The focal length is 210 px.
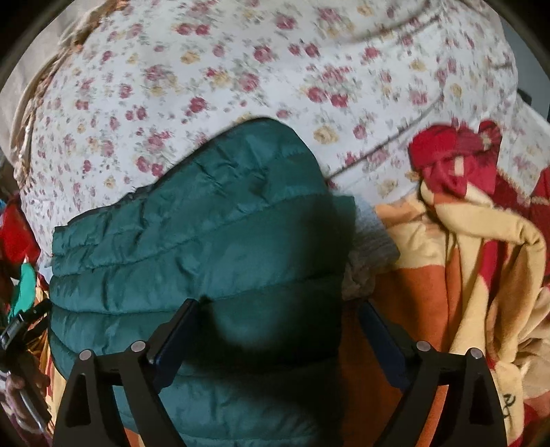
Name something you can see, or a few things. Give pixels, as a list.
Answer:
- orange-and-cream blanket (464, 275)

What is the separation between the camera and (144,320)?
0.443 feet

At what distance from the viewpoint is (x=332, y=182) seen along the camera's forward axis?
0.235 meters

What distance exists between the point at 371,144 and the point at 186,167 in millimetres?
203

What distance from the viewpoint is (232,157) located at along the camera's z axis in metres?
0.154

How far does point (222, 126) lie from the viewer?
235 millimetres

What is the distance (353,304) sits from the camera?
19.4 cm

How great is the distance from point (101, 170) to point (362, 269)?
430mm

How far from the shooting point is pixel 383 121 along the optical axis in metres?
0.200

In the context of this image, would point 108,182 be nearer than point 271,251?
No

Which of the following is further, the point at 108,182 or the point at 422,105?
the point at 108,182

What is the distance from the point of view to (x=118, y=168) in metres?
0.262

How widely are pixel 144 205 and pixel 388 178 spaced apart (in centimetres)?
28.4

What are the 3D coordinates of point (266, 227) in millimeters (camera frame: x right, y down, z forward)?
(-6, -10, 134)

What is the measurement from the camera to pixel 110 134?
0.778 feet

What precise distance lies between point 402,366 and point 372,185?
0.223 m

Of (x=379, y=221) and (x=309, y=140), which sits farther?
(x=309, y=140)

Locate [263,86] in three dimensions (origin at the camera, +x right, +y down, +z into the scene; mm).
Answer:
(-17, -202, 218)
